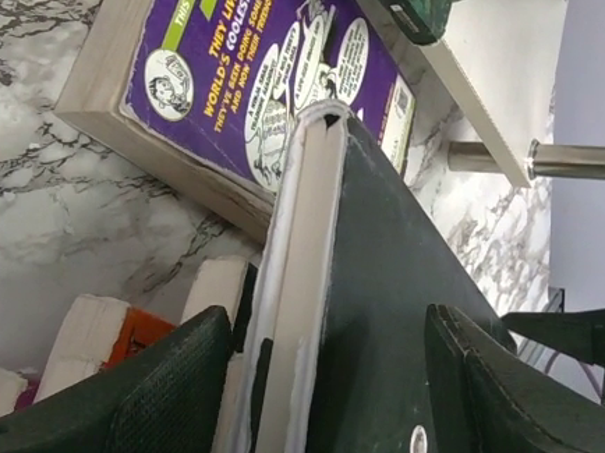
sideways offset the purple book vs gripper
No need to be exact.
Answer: Left: 3 centimeters
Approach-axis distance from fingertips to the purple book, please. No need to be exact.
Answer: 13 centimeters
